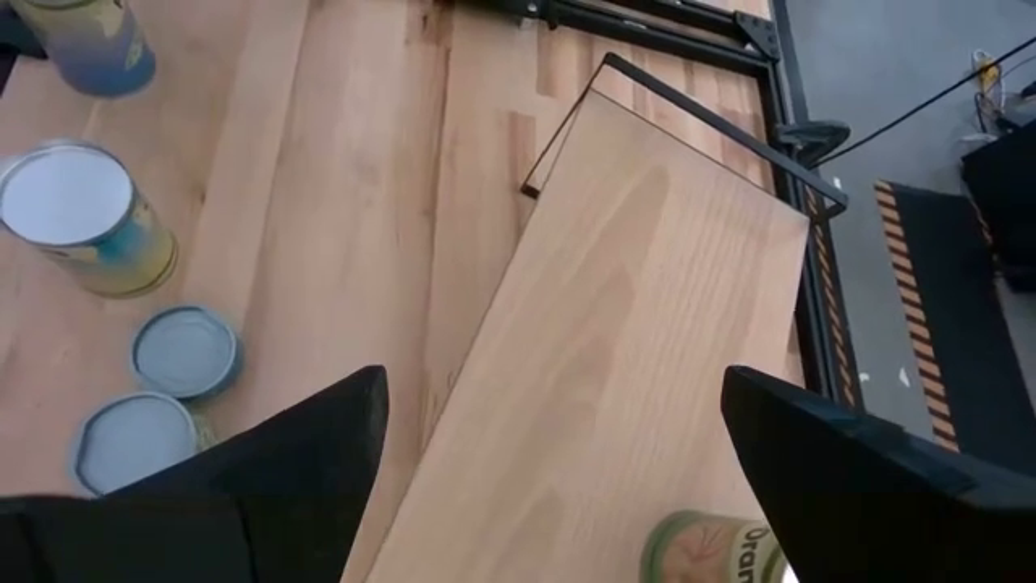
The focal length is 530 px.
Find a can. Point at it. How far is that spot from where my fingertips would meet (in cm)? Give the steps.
Where the fingertips would meet: pixel (565, 384), depth ≈ 10.9 cm
Can: pixel (76, 211), depth ≈ 30.0 cm
Forward = object depth − fingertip depth = 30.0 − 10.9 = 19.1 cm
Right of the fingertips ≈ -26.3 cm
Down from the fingertips ≈ -6.7 cm
Straight-line distance = √(forward² + right² + down²) = √(19.1² + (-26.3)² + (-6.7)²) = 33.2 cm
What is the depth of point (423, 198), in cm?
47.1
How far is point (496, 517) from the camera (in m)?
0.27
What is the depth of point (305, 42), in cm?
48.4
